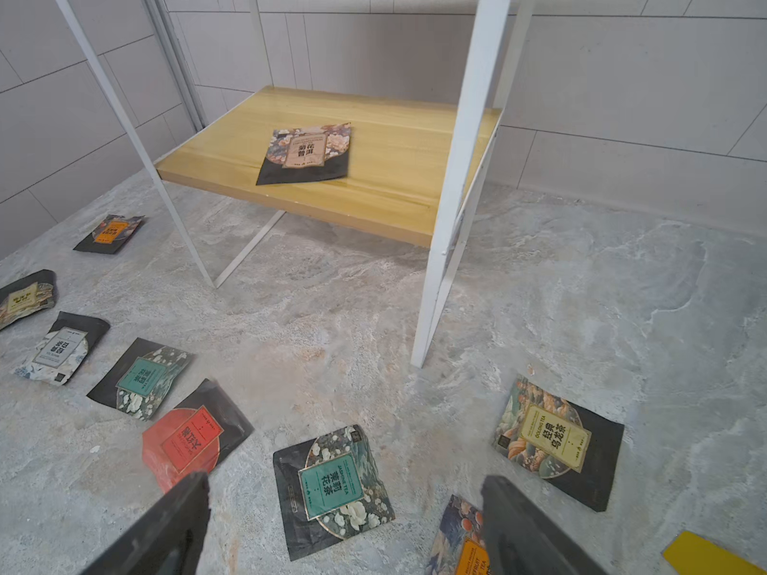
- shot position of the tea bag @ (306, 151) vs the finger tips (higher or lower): higher
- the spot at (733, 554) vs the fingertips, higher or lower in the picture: lower
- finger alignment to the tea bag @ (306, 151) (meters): 0.04 to the left, 0.07 up
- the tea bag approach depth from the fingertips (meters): 0.27
